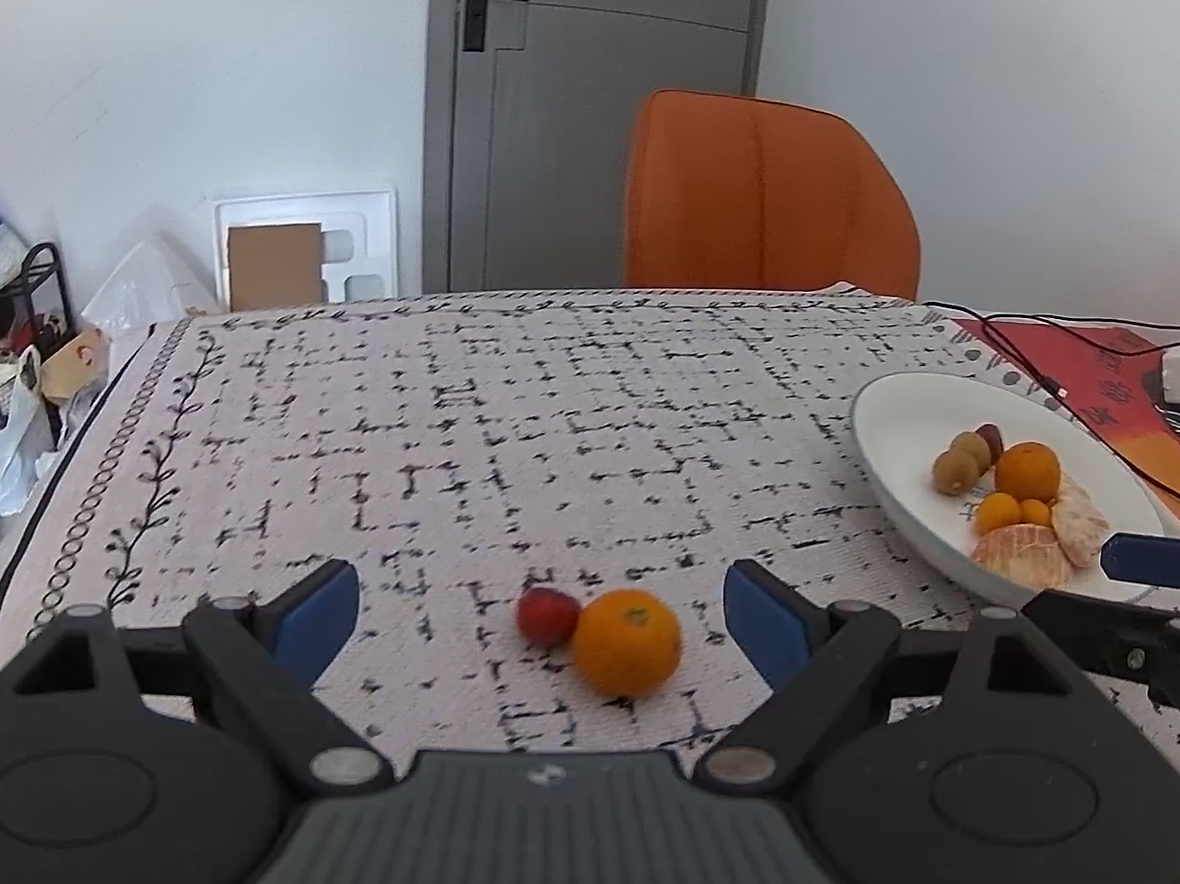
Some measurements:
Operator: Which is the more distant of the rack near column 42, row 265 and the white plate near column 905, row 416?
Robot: rack
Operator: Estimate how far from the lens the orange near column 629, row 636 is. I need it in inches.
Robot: 8.3
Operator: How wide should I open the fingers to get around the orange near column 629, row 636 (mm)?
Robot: 37
